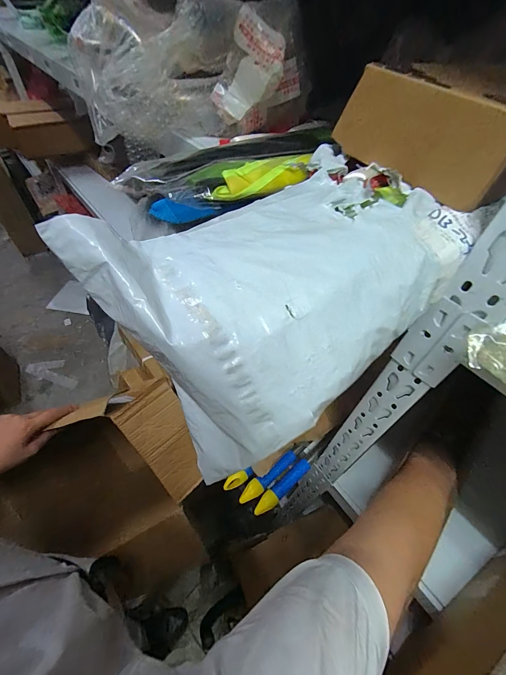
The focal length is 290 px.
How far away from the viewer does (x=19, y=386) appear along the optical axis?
192.8cm

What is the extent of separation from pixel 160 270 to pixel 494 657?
569mm

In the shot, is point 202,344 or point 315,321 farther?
point 315,321

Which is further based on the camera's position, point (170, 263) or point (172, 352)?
point (170, 263)

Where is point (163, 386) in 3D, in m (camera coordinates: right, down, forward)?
(-0.177, 0.097, 0.579)

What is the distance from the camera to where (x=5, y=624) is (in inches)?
9.20

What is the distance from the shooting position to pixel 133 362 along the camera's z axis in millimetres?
1391

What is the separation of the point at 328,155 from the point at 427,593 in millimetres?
710

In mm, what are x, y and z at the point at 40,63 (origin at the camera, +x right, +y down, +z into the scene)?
(-665, -860, 922)

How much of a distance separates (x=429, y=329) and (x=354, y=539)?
0.822 ft

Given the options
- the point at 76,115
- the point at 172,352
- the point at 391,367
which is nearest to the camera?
the point at 172,352

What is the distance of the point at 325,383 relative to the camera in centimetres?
16.9

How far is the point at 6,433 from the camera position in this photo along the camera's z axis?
52.3cm

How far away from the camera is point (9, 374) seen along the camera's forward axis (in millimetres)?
1944

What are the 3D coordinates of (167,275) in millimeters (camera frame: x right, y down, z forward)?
(-47, -34, 162)

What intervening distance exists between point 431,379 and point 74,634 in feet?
1.324

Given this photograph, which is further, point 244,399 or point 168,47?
point 168,47

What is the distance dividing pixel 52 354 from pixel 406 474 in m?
2.365

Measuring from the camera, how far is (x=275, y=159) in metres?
0.313

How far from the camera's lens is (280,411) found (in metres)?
0.159

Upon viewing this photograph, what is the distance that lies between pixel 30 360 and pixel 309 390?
2457mm

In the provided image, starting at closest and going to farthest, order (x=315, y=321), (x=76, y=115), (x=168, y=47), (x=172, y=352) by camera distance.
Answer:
(x=172, y=352) → (x=315, y=321) → (x=168, y=47) → (x=76, y=115)

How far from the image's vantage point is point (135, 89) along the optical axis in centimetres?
44.5
